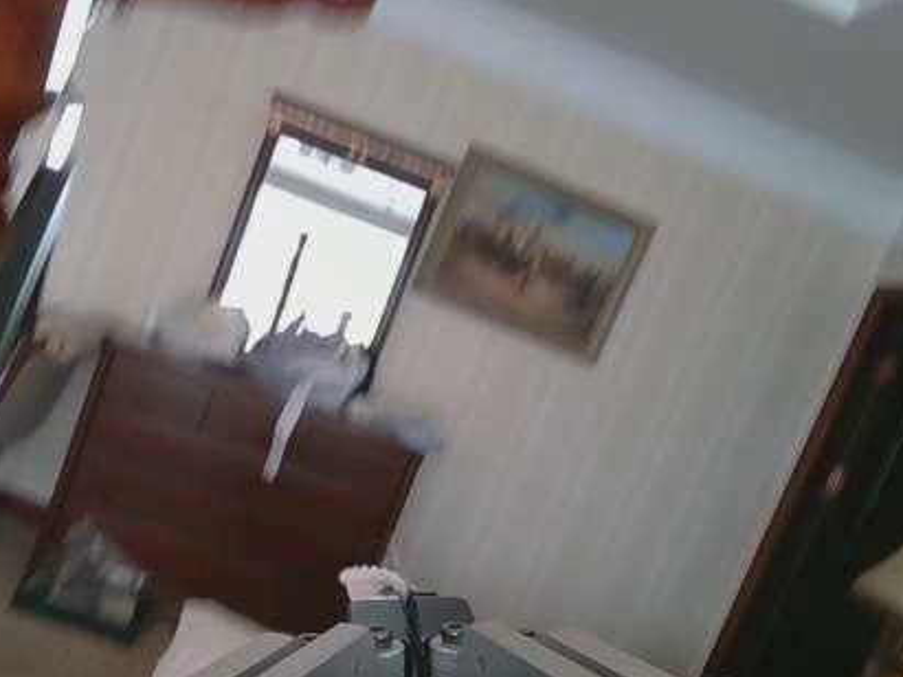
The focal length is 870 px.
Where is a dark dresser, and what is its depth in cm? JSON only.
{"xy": [163, 469], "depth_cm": 298.7}
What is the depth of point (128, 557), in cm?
302.0
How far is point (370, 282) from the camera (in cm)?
338.3
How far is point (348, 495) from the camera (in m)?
3.036
